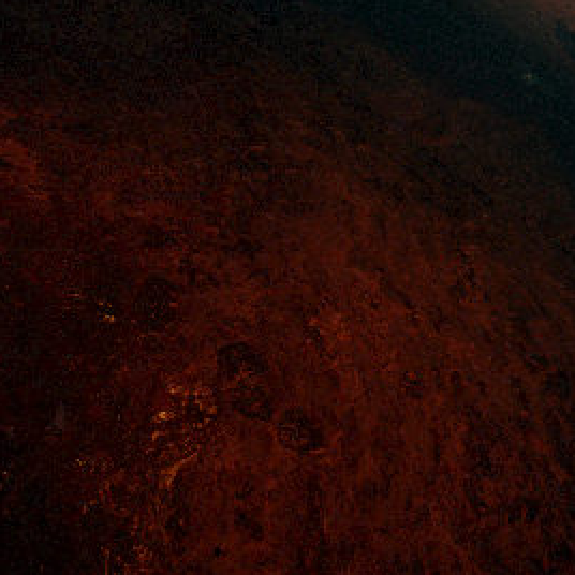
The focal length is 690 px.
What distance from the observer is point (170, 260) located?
3551 mm

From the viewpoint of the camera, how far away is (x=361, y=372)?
11.3 ft

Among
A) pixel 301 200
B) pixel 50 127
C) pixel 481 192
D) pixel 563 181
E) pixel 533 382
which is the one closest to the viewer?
pixel 50 127

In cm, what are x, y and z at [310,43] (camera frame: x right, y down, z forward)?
(19, -197, 545)

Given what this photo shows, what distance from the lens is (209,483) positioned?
9.24ft

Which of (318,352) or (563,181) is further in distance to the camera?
(563,181)

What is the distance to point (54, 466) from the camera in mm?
2738

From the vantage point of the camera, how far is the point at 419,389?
3589 millimetres

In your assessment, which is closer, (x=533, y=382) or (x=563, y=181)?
(x=533, y=382)

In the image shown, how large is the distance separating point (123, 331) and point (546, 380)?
2.45 metres

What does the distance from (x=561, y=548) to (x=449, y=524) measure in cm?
68

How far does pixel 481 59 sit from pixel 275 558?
203 inches

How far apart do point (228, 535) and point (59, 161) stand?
2.04 m

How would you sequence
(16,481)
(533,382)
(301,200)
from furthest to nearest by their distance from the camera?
(301,200) > (533,382) > (16,481)

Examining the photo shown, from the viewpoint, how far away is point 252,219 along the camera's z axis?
3937 millimetres

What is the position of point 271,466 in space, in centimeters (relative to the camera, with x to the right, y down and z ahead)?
(-6, 74, 292)

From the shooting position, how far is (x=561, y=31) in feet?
26.1

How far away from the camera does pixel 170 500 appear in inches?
108

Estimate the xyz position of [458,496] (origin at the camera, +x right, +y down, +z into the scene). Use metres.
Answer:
(0.81, 0.98, 3.23)

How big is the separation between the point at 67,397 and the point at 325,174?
7.43ft

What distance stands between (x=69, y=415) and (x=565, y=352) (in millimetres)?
2936

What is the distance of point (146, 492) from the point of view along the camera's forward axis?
275 cm

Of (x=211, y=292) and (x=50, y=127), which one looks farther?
(x=50, y=127)
